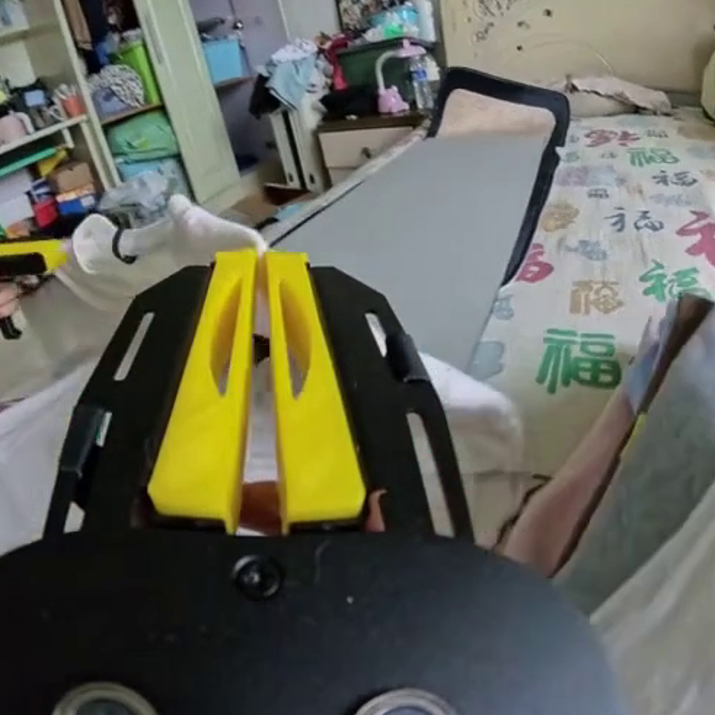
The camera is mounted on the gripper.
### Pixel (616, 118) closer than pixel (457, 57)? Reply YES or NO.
YES.

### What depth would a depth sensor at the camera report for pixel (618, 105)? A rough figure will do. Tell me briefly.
Pixel (618, 105) sits 117 cm from the camera.

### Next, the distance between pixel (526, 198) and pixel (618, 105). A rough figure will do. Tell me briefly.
The distance of pixel (526, 198) from pixel (618, 105) is about 93 cm.

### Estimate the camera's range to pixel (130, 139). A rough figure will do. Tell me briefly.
The depth of pixel (130, 139) is 180 cm.

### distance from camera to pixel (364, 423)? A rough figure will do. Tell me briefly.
The depth of pixel (364, 423) is 8 cm.

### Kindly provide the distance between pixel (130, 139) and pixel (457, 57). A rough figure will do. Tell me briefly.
From pixel (130, 139) to pixel (457, 57) it is 183 cm.

